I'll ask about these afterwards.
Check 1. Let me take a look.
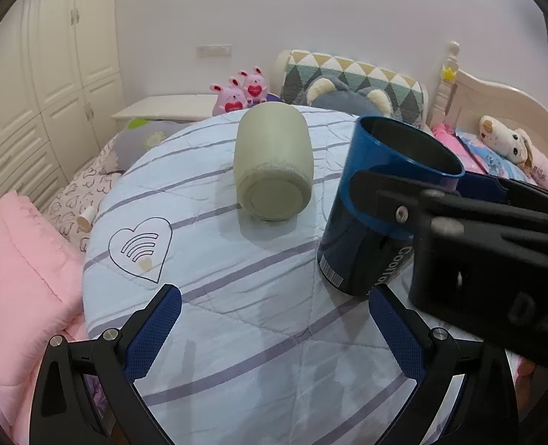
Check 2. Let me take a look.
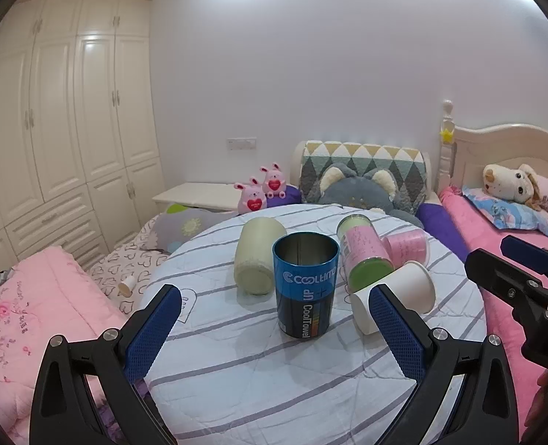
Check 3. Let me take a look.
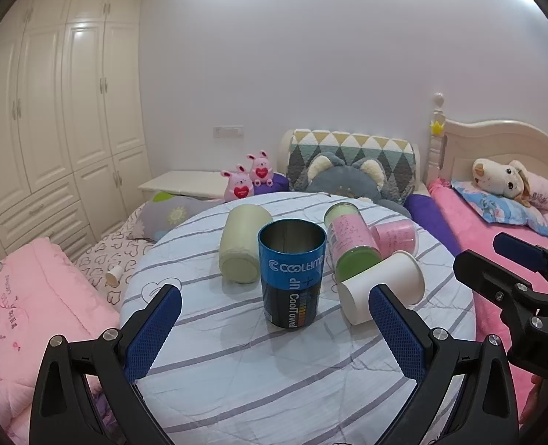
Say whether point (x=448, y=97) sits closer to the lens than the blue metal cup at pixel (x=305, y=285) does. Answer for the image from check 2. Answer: No.
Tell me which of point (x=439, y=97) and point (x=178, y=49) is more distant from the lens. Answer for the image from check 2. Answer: Point (x=178, y=49).
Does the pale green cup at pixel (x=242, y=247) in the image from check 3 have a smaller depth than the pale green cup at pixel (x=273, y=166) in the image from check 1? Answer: No.
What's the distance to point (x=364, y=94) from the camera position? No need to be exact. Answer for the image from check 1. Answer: 780 millimetres.
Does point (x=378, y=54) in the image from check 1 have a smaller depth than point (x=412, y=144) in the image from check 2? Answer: Yes.
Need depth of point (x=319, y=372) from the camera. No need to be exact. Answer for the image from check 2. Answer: 196 millimetres.
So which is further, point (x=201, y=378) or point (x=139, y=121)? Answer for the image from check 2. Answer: Point (x=139, y=121).
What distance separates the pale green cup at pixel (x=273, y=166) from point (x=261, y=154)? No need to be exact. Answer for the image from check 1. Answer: 17 millimetres.
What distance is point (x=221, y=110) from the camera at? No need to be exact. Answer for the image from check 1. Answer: 632 millimetres.
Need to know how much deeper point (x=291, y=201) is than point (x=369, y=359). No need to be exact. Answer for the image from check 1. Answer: 61 millimetres.
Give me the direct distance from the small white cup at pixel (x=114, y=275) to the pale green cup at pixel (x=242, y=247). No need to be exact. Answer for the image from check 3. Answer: 945 millimetres.
